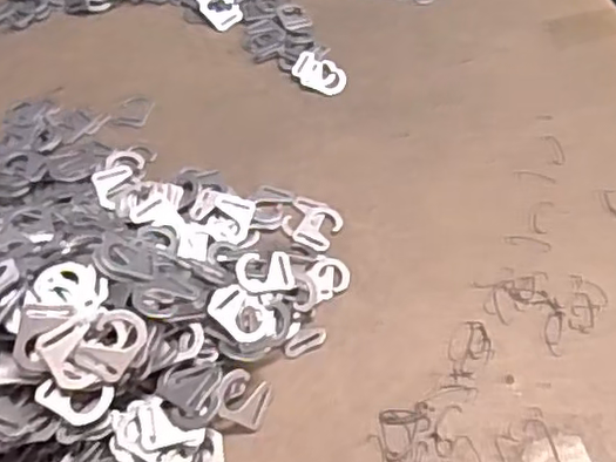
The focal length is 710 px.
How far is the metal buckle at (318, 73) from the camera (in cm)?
76.8
